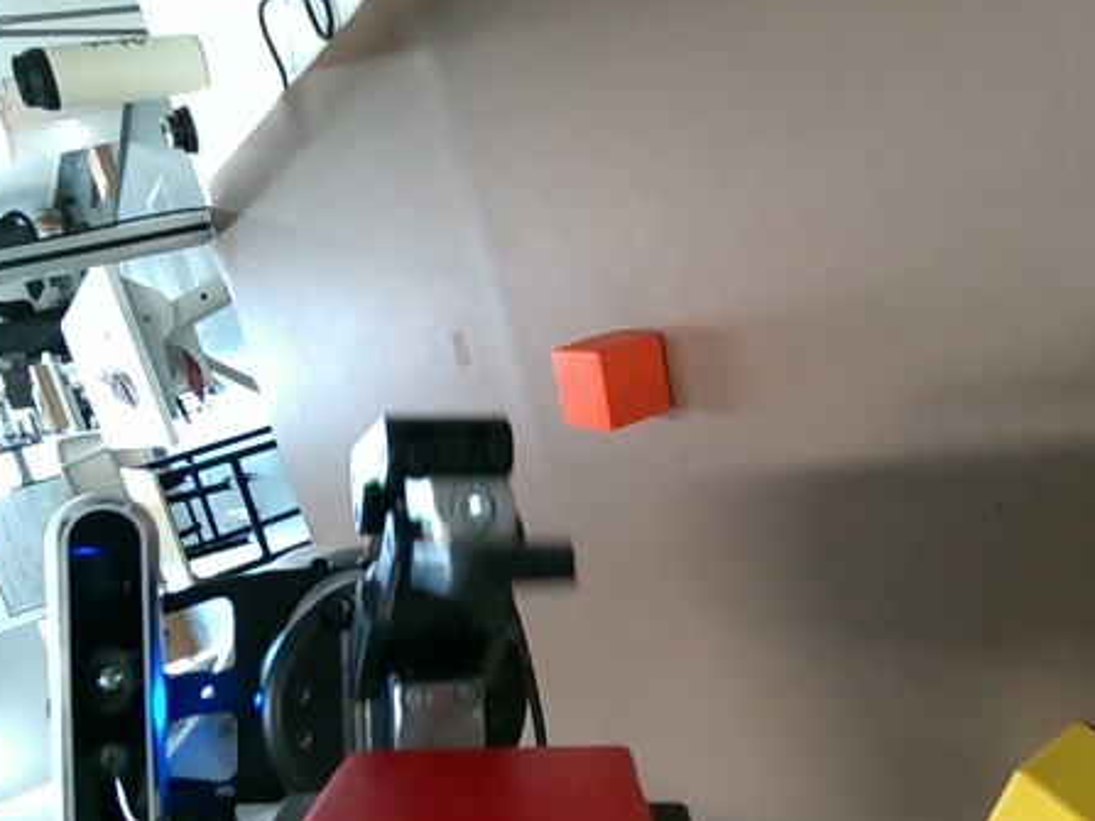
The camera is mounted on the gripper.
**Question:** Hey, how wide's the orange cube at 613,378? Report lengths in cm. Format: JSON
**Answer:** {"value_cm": 6.9}

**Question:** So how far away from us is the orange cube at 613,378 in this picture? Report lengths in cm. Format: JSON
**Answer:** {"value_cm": 54.6}

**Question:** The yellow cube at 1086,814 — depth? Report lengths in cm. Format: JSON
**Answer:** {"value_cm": 37.0}

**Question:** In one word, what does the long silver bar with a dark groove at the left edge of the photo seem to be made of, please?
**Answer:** Metal

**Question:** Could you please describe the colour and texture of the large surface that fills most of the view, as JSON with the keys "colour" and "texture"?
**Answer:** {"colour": "greyish brown", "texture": "smooth"}

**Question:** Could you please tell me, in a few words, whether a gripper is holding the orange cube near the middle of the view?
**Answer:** No, nothing is holding it

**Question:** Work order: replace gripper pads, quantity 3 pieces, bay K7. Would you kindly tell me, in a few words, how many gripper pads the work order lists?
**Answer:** 3 pieces

